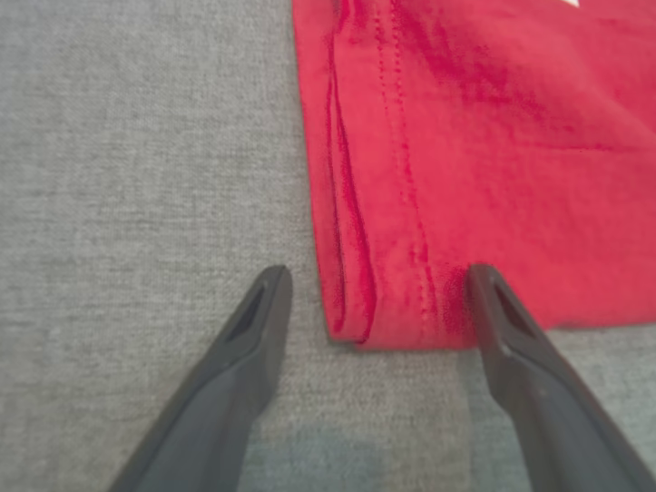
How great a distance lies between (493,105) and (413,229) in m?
0.041

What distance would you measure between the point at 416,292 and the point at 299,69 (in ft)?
0.228

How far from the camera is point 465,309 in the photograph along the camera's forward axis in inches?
3.75

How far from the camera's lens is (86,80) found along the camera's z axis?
118 millimetres

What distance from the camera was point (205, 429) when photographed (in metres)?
0.071

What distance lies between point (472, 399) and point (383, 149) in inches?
2.35

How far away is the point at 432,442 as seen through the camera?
93 millimetres

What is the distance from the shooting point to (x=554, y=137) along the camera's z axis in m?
0.107

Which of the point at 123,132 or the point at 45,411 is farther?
the point at 123,132

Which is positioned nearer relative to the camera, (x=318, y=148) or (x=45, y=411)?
(x=45, y=411)

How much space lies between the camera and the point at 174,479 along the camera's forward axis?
0.215 feet

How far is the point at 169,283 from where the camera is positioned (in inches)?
3.94

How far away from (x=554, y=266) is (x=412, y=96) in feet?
0.179

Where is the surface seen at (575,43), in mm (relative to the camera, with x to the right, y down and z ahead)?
(72, -59, 119)

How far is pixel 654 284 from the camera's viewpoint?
100 millimetres

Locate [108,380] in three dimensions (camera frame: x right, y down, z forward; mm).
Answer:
(-41, 26, 93)

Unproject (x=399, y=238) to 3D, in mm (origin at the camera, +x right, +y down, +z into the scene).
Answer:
(16, -1, 98)

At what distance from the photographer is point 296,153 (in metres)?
0.114

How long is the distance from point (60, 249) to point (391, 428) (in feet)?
0.256

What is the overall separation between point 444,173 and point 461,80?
0.027 m

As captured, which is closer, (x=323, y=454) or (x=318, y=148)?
(x=323, y=454)
